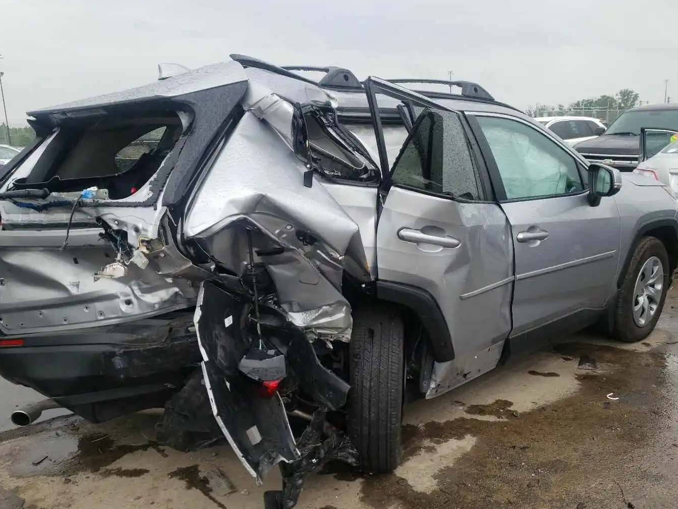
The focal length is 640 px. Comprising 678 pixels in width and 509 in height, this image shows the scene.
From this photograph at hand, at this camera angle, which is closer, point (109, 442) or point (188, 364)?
point (188, 364)

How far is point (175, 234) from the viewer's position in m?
2.38

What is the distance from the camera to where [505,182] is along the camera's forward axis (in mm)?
3574

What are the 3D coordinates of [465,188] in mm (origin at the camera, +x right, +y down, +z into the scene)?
(638, -331, 3229)

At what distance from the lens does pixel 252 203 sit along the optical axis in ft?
7.91

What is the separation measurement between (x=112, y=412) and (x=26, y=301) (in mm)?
608

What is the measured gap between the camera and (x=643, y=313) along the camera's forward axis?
191 inches

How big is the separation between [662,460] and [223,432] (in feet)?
7.38

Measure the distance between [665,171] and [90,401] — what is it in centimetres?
674

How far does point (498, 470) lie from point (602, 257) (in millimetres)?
1755

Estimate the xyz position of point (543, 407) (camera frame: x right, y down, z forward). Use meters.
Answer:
(1.24, 0.92, 3.86)

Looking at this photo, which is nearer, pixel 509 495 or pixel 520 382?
pixel 509 495

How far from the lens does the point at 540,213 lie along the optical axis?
12.1ft

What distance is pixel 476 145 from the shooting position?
3461 millimetres

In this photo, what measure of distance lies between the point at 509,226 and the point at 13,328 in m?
2.46

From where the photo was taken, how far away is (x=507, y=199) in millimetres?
3518

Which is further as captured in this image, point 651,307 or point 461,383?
point 651,307

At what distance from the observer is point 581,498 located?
288 cm

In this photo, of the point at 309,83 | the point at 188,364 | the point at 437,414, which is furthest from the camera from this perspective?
the point at 437,414

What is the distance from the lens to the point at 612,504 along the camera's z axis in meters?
2.83

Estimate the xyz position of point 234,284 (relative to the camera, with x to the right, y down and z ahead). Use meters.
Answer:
(-0.41, 0.12, 2.50)

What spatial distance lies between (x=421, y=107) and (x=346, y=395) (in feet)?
4.76

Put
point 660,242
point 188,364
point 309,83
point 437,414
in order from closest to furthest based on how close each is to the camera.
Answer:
point 188,364, point 309,83, point 437,414, point 660,242
